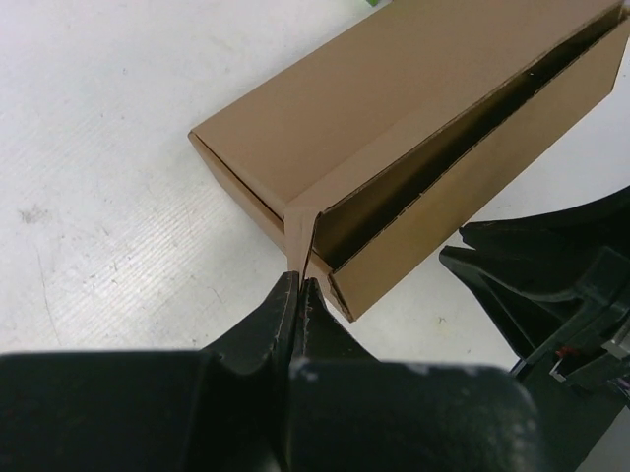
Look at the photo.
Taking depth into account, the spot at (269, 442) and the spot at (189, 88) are 33.8 cm apart.
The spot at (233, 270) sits 35.1 cm from the camera.
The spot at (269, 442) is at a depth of 6.4 cm.
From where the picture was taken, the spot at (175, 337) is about 33.9 cm away.
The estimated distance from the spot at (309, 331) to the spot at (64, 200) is 30.8 cm.
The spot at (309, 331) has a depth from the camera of 9.0 cm.
